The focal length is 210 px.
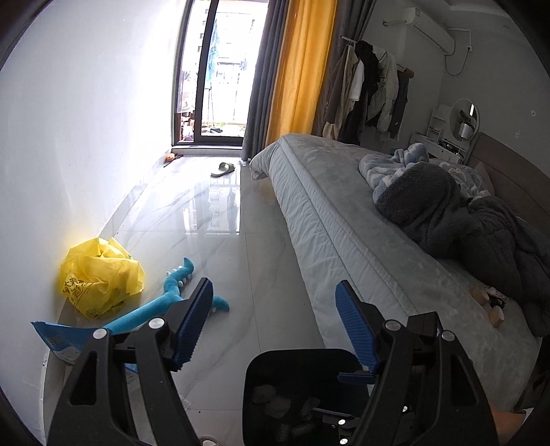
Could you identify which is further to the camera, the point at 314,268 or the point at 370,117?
the point at 370,117

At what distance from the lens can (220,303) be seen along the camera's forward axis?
67.4 centimetres

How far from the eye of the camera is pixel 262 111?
158.5 centimetres

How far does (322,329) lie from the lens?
466 mm

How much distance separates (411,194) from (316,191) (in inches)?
11.43

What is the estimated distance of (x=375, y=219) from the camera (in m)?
0.447

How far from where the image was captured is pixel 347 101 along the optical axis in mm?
1449

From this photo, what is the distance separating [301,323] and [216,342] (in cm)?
29.9

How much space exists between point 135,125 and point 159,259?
860 millimetres

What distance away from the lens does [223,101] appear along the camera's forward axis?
183.3 centimetres

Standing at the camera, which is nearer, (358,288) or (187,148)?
(358,288)

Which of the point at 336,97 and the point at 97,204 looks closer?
the point at 97,204

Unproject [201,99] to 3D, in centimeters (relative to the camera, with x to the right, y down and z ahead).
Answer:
(-71.1, -126.0, 171.3)

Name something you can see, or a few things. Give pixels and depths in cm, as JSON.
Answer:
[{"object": "shiny floor", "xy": [220, 239], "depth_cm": 97.6}]

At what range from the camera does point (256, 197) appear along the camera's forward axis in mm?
1354

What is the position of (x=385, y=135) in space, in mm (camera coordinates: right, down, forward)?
(1158, -960, 1822)

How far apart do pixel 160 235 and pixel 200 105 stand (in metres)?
1.503

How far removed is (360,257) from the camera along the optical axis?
1.283 ft
